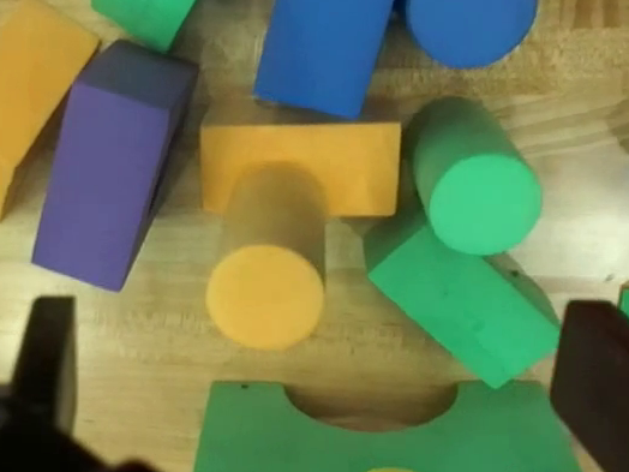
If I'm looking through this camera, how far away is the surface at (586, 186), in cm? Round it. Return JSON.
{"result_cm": 39}
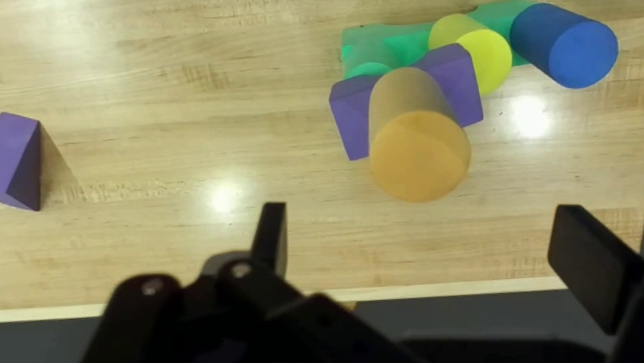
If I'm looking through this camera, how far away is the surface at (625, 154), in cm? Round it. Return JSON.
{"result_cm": 45}
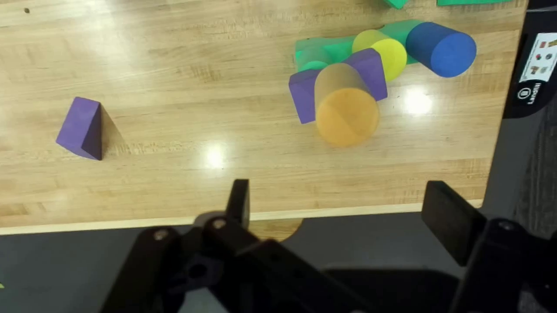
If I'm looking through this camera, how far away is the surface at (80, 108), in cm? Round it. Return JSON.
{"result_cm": 47}
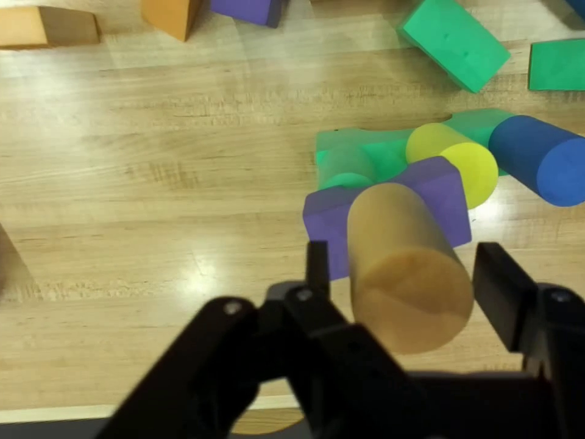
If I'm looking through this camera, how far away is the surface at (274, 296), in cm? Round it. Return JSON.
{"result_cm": 13}
